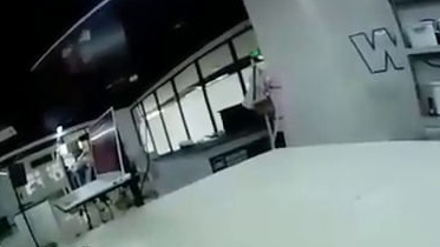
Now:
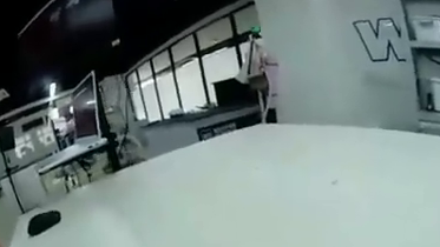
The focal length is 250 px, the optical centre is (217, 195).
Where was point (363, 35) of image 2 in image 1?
[360, 48]
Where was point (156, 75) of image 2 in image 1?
[161, 107]
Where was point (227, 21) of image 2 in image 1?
[226, 47]
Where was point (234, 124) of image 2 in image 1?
[244, 150]
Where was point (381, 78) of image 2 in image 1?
[382, 89]
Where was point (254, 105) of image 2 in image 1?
[261, 130]
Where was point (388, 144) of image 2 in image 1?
[400, 155]
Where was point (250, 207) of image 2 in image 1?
[285, 230]
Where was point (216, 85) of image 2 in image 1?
[222, 112]
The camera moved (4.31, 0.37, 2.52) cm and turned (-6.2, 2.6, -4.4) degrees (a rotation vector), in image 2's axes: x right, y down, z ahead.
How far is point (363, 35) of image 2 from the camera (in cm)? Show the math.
Match in image 1: (360, 48)
Lens distortion: too large to triangulate
Depth by eye ≈ 162.8 cm
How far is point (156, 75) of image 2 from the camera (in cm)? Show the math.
Match in image 1: (161, 107)
Lens distortion: too large to triangulate
Depth by eye ≈ 505.1 cm
